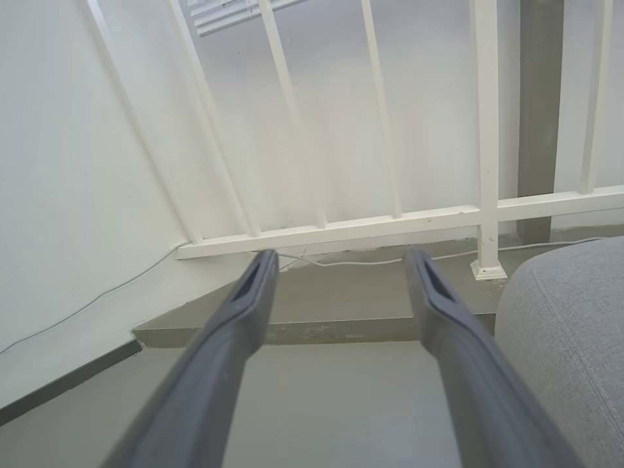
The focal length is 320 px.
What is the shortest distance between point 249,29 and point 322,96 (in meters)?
0.255

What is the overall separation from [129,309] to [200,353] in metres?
1.015

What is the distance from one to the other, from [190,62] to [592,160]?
2.836 feet

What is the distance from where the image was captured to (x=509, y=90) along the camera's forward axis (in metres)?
0.784

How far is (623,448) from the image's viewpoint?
0.197 metres

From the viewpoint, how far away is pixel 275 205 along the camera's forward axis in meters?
1.072

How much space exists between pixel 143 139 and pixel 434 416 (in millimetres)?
915

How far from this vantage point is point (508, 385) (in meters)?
0.060

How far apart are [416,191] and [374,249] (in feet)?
0.736

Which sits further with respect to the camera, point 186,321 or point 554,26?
point 186,321

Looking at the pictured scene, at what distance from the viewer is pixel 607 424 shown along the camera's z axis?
21.4 centimetres

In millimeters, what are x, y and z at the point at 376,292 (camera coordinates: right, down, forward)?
(167, 153, 813)

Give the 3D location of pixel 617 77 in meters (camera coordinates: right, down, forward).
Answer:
(0.623, -0.322, 0.581)

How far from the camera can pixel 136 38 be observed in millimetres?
774

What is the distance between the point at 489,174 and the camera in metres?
0.648

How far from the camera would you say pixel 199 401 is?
2.41 inches

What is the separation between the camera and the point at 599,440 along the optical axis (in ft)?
0.702

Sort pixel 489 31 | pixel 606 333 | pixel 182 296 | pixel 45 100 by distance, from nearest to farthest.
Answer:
pixel 606 333
pixel 489 31
pixel 45 100
pixel 182 296

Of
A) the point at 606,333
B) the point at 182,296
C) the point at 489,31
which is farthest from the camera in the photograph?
the point at 182,296

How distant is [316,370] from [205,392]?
727mm

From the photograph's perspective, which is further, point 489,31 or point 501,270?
point 501,270

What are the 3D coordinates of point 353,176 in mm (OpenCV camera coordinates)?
(129, -175, 963)
